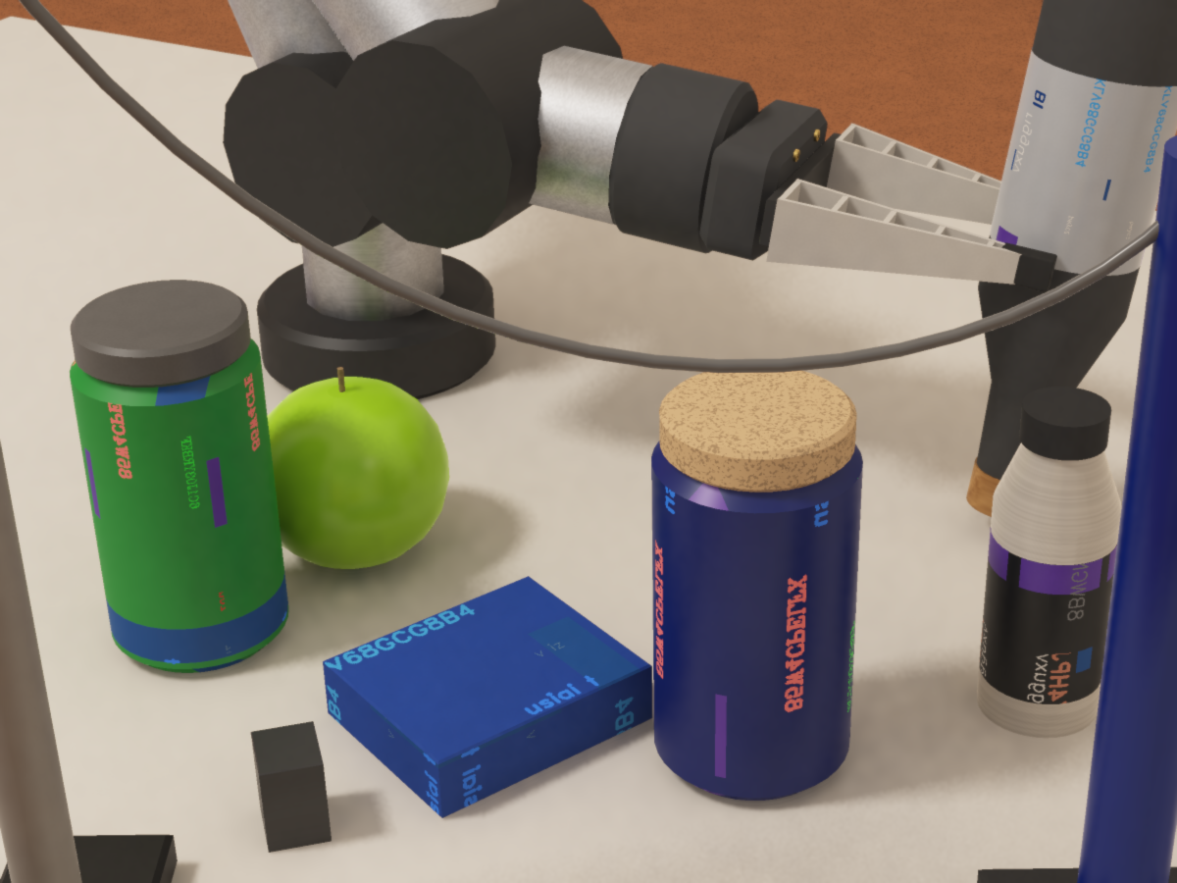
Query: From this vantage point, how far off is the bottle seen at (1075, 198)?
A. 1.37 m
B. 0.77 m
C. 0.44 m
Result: B
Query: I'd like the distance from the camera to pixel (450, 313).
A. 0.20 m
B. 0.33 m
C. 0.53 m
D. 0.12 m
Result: C
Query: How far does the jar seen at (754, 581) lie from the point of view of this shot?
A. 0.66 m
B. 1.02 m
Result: A
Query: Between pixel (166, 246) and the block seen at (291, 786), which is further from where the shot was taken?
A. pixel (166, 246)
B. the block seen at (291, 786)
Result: A
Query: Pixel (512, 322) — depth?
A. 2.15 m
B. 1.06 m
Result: B
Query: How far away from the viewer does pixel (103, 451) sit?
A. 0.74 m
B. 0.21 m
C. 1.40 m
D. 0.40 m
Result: A
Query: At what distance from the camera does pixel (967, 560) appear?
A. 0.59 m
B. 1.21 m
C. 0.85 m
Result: C
